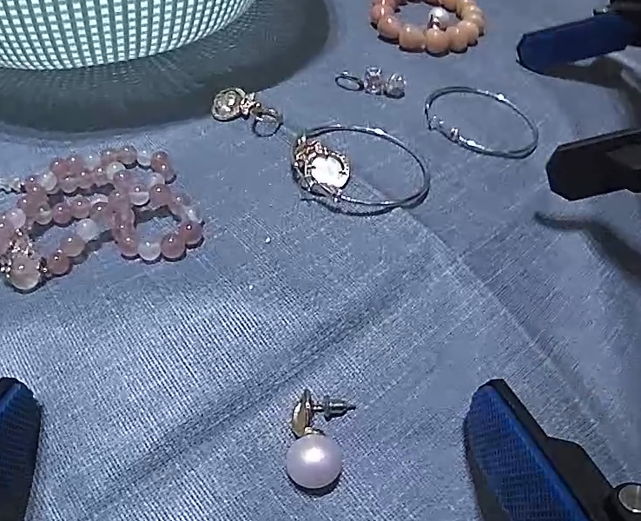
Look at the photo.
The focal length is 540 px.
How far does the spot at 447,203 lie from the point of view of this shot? Around 6.4 inches.
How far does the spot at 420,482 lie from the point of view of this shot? Around 4.4 inches.
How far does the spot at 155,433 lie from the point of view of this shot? Around 4.3 inches.
